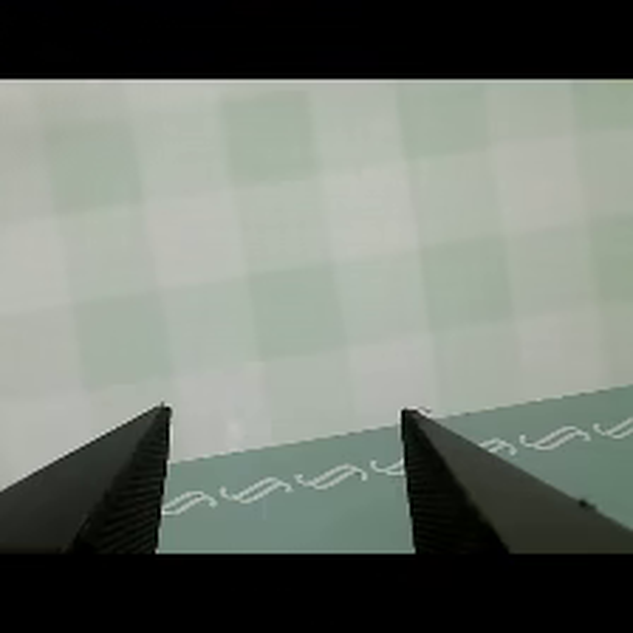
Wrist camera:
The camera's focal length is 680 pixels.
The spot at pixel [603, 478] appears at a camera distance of 307 mm.
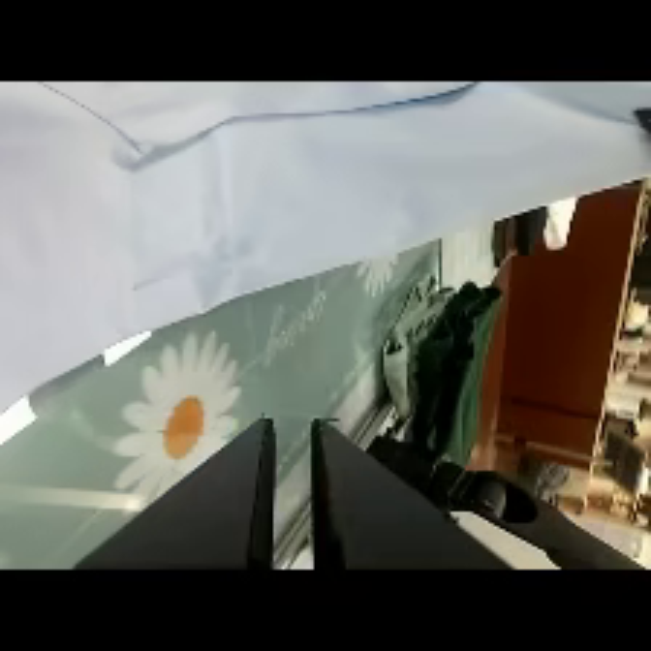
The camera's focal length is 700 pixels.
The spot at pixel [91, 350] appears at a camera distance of 330 mm.
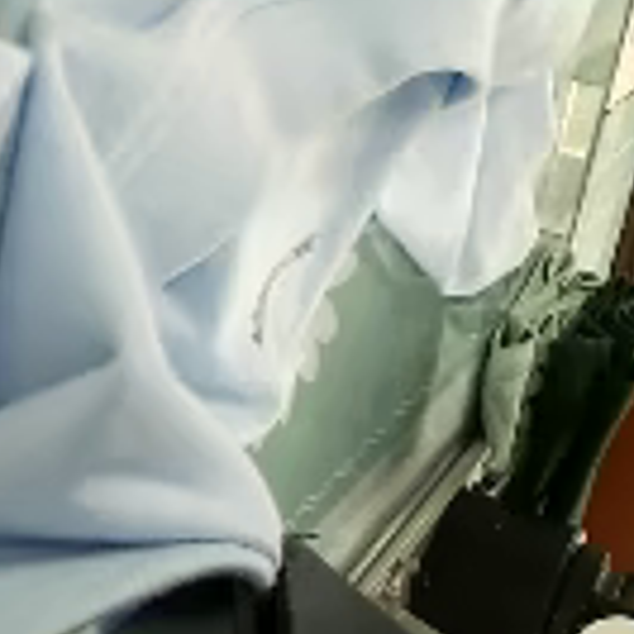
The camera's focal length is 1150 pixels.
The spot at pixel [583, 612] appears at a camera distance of 579 mm.
